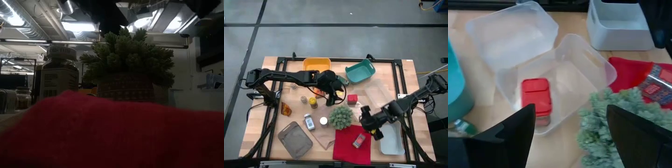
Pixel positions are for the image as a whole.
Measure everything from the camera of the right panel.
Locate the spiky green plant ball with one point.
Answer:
(601, 122)

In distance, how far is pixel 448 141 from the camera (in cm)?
3.4

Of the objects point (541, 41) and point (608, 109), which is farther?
point (541, 41)

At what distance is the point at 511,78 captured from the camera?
346mm

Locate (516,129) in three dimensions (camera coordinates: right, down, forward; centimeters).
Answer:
(-2.0, 2.1, 6.9)

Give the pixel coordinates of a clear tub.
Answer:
(557, 76)

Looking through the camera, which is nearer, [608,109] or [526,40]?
[608,109]

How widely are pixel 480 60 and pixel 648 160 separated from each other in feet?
1.26

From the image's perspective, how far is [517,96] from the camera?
1.067 feet

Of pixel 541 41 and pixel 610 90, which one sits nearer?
pixel 610 90

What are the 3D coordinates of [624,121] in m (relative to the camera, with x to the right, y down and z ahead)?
(0.035, 0.020, 0.084)

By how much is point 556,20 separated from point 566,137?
13.28 inches

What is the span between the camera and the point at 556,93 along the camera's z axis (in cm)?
33.8

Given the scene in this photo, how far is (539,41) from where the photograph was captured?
0.40 m

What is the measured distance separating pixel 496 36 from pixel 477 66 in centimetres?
9.9

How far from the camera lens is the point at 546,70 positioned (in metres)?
0.37

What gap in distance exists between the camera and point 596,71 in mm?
336

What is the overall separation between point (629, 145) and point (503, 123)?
0.216ft

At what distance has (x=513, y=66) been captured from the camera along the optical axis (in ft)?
1.18
